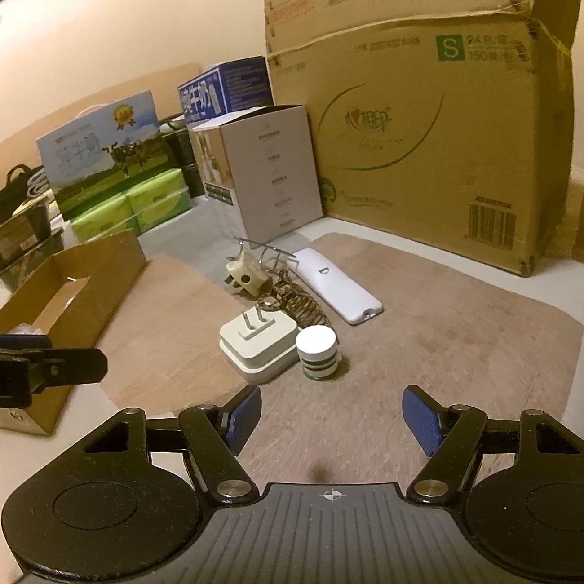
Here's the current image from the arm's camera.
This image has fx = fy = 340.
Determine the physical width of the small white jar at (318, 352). About 0.031m.
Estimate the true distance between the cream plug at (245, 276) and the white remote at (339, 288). My estimate is 0.104m.
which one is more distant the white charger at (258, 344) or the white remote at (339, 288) Probably the white remote.
